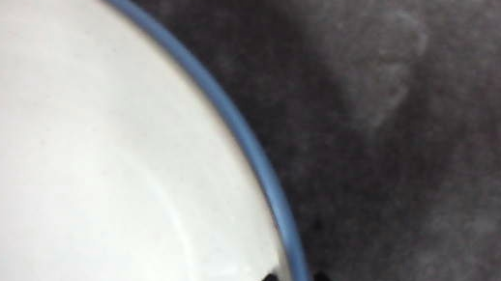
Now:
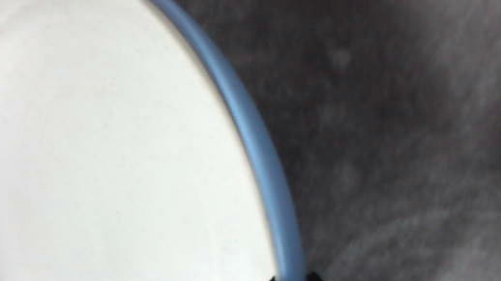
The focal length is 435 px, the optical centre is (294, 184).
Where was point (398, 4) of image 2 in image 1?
out of view
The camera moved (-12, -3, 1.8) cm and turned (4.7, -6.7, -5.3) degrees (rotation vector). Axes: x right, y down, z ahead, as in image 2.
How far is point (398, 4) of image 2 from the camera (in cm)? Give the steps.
Match in image 1: out of view, so can't triangulate
Estimated depth ≈ 14.7 cm
